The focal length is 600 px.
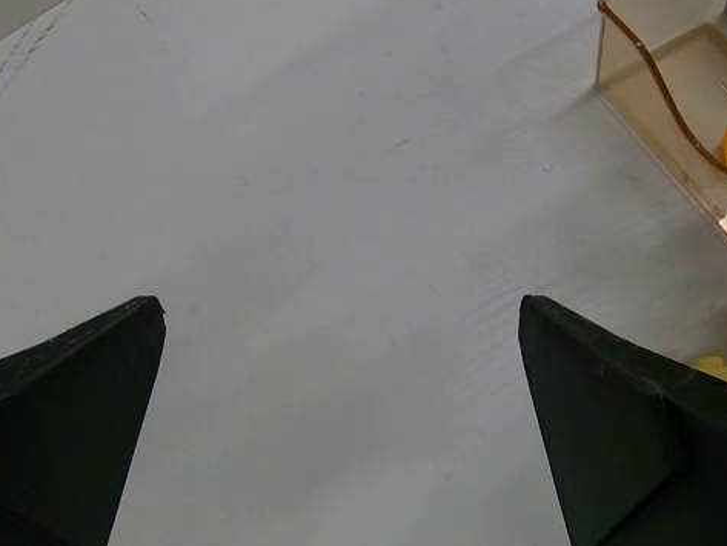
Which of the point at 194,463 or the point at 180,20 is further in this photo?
the point at 180,20

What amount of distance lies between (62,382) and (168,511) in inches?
9.14

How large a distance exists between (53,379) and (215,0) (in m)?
0.383

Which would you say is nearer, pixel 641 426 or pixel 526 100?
pixel 641 426

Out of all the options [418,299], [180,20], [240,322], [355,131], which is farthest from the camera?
[180,20]

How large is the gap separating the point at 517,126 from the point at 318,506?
0.221m

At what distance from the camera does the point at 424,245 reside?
0.319 metres

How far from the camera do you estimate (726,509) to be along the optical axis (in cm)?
6.7

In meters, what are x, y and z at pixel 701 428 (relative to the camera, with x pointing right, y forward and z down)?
(0.040, 0.072, 0.018)

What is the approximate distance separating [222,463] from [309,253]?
118 millimetres

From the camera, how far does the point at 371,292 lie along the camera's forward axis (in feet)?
1.041

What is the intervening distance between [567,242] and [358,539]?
0.569 feet

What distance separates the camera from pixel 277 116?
0.369m

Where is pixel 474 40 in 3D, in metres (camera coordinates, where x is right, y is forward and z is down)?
(0.066, 0.352, -0.138)

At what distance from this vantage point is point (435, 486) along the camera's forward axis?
0.280m

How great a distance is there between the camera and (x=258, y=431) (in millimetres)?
308

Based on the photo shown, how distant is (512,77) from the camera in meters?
0.339

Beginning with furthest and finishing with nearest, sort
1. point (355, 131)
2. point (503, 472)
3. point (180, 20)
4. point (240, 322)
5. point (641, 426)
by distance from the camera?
point (180, 20)
point (355, 131)
point (240, 322)
point (503, 472)
point (641, 426)

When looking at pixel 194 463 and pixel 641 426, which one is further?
pixel 194 463

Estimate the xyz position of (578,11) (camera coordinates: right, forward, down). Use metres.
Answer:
(0.125, 0.342, -0.152)

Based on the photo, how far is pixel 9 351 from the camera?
1.185ft

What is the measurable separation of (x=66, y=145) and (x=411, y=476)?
313mm

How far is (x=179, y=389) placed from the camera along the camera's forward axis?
0.326m
